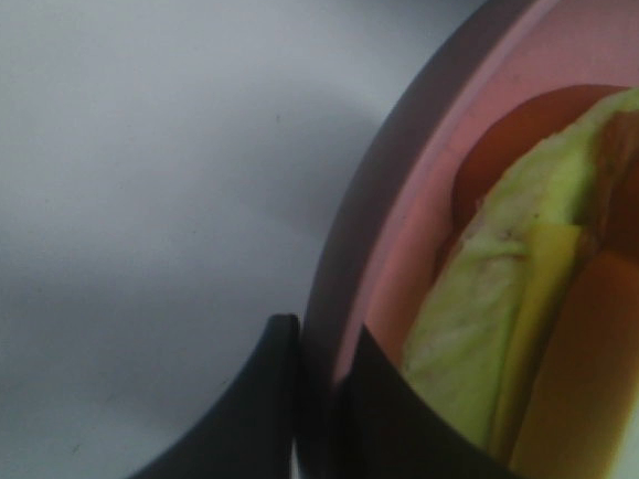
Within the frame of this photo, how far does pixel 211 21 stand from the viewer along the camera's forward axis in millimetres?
261

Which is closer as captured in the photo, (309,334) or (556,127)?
(309,334)

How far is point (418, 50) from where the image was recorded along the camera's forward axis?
334mm

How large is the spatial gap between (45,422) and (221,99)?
180mm

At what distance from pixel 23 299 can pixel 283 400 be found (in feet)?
0.69

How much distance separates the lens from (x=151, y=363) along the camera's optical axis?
0.29 meters

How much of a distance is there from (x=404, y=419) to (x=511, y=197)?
2.27 inches

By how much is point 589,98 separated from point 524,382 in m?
0.06

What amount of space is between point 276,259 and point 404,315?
0.20m

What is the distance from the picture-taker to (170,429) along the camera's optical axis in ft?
1.03

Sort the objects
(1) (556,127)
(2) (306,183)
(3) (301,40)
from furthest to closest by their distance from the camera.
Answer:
(2) (306,183), (3) (301,40), (1) (556,127)

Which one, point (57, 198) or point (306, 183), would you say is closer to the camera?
point (57, 198)

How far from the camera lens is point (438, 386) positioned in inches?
4.73

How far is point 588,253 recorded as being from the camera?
0.11 metres

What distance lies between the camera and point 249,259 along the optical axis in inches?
12.19

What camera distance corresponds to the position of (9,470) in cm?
27.0

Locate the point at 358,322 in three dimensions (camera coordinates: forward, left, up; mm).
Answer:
(86, -6, -13)

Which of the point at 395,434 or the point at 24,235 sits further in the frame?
the point at 24,235

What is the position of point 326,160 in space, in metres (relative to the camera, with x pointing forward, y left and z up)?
(0.319, -0.004, 0.046)

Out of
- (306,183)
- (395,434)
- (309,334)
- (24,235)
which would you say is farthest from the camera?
(306,183)

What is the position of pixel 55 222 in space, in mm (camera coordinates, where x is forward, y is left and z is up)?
(249, 119, 8)

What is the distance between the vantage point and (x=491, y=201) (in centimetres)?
11.7

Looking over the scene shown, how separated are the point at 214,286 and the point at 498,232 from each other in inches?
8.30
